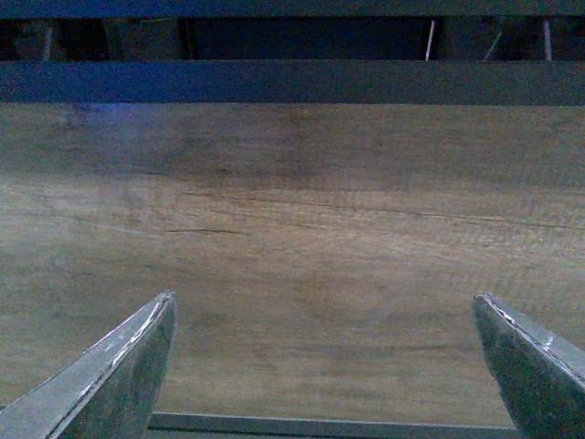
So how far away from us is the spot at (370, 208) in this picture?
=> 31.3 centimetres.
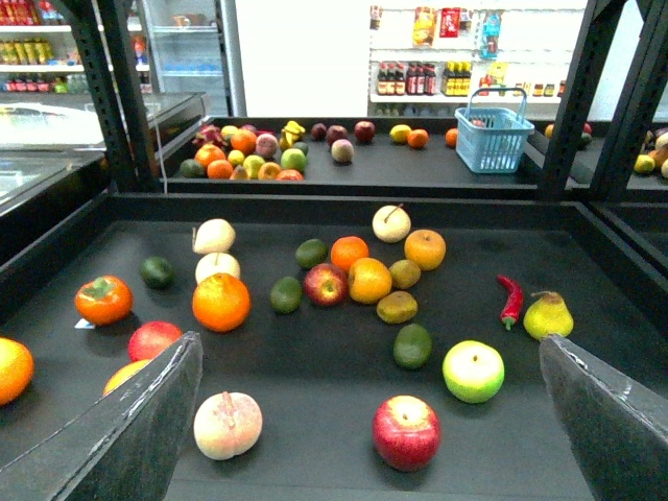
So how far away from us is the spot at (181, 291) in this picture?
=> 81.7 centimetres.
